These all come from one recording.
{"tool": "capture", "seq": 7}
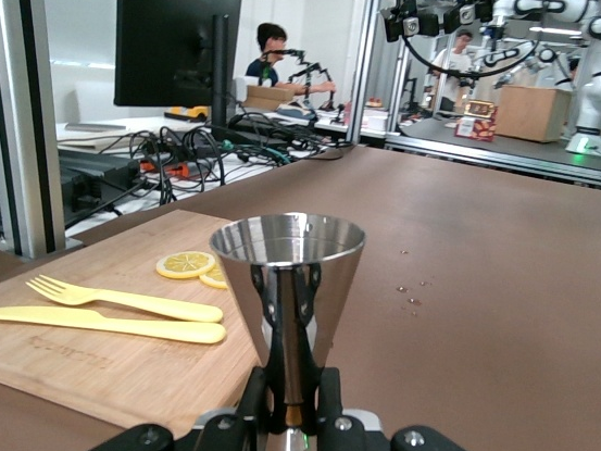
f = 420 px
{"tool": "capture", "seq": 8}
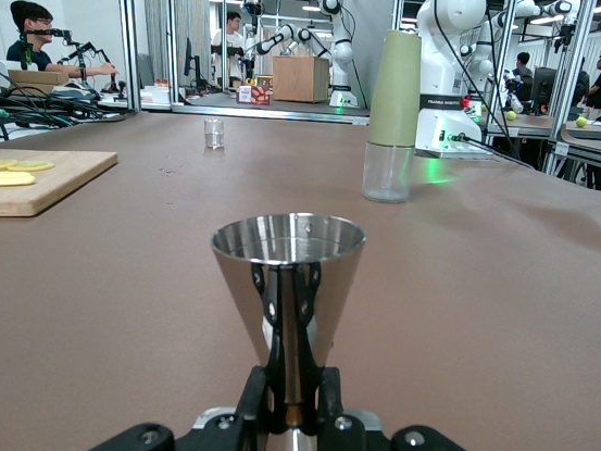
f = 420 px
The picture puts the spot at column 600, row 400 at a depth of 23.2 cm.
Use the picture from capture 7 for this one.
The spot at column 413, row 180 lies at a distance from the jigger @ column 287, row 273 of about 100.8 cm.
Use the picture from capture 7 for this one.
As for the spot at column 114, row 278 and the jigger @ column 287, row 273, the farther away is the spot at column 114, row 278.
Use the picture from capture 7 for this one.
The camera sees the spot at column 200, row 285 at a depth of 40.1 cm.
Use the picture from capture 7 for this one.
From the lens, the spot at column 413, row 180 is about 106.8 cm away.
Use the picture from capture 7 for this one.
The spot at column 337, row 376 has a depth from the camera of 15.1 cm.
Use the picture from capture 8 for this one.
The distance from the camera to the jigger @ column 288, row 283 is 11.2 cm.
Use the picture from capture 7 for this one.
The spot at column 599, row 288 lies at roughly 54.7 cm from the camera.
